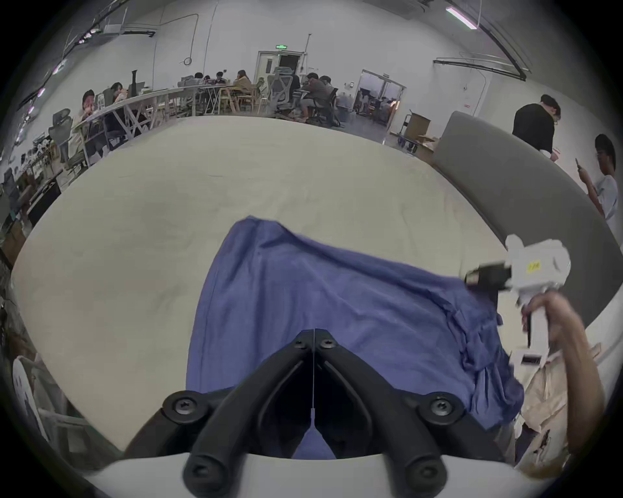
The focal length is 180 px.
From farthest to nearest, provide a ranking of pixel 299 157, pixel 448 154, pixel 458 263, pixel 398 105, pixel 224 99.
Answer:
pixel 398 105
pixel 224 99
pixel 448 154
pixel 299 157
pixel 458 263

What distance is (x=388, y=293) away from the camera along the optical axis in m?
0.266

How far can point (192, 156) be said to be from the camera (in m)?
0.467

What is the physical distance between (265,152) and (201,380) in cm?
62.3

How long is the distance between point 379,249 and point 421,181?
0.654 meters

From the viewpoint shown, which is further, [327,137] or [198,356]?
[327,137]

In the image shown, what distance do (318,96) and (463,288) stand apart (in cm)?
428.4

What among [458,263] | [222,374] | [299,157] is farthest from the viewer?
[299,157]

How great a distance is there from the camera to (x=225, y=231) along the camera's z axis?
286mm

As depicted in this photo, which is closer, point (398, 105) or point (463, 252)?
point (463, 252)

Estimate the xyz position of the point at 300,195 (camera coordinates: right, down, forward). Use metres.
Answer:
(-0.025, -0.121, 0.402)

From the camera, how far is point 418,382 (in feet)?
0.568

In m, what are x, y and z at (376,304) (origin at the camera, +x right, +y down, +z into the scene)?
(0.093, 0.080, 0.250)

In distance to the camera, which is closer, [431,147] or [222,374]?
[222,374]

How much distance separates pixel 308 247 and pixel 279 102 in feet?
12.036

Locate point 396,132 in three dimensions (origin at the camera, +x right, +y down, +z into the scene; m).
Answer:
(3.277, -4.547, 5.748)

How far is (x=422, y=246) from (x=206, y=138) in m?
0.855

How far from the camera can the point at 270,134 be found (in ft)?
2.396

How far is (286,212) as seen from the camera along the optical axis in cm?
35.1

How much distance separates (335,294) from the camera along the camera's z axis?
0.819 feet

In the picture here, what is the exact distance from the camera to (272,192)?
390mm

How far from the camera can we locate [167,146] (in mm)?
518

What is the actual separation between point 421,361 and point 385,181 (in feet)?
1.872
